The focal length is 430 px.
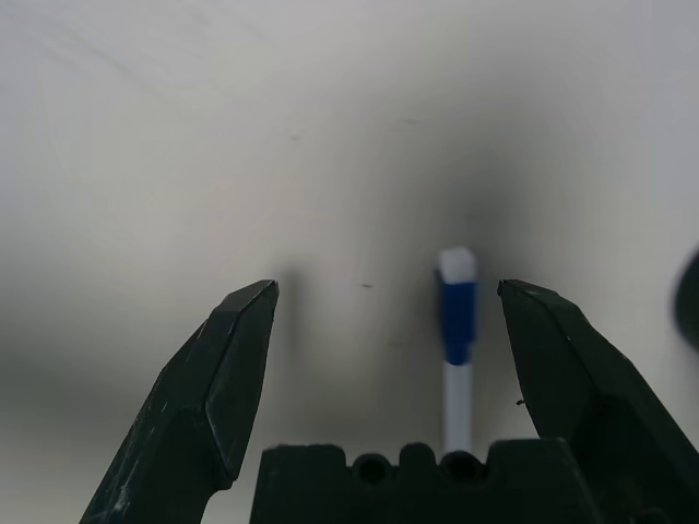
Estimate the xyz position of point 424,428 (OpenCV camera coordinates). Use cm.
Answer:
(3.2, 6.9, 17.7)

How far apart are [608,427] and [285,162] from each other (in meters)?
0.10

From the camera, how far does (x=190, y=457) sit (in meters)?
0.08

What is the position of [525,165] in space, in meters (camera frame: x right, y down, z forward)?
(0.056, -0.030, 0.132)

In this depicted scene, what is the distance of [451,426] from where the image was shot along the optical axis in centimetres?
17.6

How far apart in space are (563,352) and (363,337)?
8.0 cm

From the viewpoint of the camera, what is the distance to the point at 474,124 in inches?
5.02

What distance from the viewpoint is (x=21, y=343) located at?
159 millimetres

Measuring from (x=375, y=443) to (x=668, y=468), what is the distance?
0.13m

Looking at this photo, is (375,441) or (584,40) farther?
(375,441)

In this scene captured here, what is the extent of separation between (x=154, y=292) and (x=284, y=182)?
0.202 ft

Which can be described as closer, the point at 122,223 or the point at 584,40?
the point at 584,40

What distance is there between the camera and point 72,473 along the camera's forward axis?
0.614 ft

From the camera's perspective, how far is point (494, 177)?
134 mm

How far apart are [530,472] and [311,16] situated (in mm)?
116

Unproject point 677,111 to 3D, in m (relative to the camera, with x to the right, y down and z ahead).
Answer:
(0.098, -0.044, 0.126)

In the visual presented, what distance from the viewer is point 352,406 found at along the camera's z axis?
17.2 cm

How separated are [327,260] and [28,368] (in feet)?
0.41

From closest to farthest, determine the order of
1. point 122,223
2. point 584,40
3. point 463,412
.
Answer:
point 584,40 < point 122,223 < point 463,412

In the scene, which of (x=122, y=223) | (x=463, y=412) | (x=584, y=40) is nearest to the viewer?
(x=584, y=40)

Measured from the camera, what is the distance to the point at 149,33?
117 mm

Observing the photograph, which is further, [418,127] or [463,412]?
[463,412]

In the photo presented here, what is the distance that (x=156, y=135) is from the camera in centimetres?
12.8
